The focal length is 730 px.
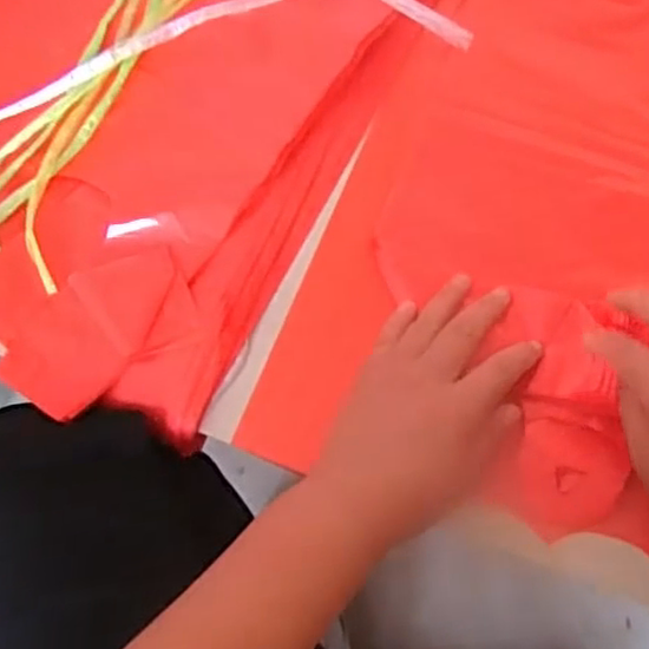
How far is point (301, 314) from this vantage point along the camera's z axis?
19.87 inches

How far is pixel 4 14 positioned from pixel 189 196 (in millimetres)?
207

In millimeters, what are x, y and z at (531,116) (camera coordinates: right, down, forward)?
(154, -155, 508)

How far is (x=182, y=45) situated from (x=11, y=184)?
14.8 cm

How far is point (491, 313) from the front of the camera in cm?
46.1

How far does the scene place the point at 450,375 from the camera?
426 millimetres

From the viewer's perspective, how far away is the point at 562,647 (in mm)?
796

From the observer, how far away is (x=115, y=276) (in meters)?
0.51

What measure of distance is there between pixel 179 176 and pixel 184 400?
0.15 metres

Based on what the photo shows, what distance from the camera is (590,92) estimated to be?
502mm

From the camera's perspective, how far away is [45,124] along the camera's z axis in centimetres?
54.3

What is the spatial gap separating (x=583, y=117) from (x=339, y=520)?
32.9 centimetres

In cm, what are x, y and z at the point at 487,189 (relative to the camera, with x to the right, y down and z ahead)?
(11.8, -9.7, 49.9)

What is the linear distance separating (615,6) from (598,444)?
32.8 centimetres

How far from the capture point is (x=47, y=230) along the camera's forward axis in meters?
0.52

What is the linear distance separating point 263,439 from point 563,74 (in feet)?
1.10

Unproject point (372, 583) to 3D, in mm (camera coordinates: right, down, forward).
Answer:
(62, 281, 843)

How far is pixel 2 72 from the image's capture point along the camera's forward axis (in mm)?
570
